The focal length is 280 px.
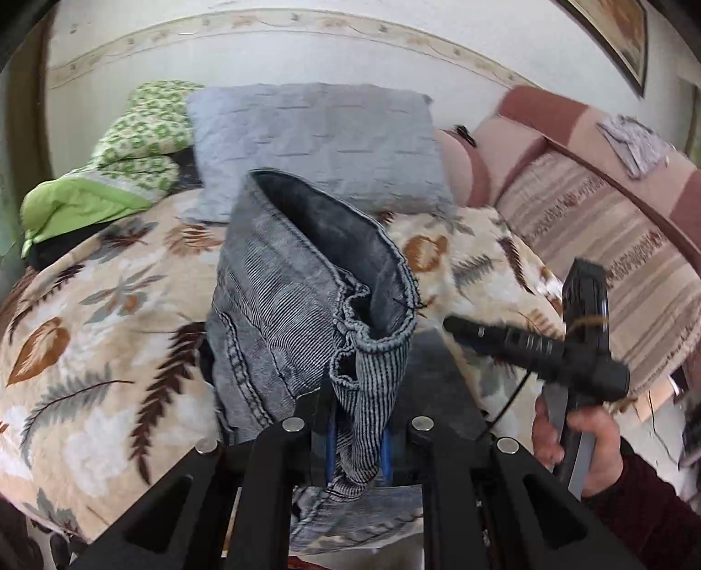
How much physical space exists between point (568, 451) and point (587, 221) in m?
0.67

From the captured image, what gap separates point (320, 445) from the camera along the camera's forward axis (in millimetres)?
69

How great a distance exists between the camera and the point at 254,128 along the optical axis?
52.9 centimetres

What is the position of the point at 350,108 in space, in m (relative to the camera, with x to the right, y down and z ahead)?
(0.000, -0.434, 0.592)

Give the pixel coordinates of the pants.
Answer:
(308,313)

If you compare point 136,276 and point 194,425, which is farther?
point 136,276

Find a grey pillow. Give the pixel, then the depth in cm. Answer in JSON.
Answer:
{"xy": [318, 144], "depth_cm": 57.3}

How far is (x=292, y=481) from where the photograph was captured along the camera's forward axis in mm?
60

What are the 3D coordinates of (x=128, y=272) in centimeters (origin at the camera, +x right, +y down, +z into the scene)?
(-39.6, -2.7, 38.6)

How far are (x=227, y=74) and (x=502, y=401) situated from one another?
3.674ft

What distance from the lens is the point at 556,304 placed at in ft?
1.68

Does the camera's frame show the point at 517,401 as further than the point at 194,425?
Yes

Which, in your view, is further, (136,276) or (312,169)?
(312,169)

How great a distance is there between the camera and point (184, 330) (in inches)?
12.79

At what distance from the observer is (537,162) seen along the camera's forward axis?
74.2 centimetres

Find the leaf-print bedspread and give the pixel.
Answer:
(93, 350)

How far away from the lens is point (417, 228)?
654 millimetres

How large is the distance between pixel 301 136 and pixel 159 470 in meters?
0.64

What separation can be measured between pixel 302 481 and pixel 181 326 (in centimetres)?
34.2

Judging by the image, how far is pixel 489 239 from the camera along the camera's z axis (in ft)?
2.27
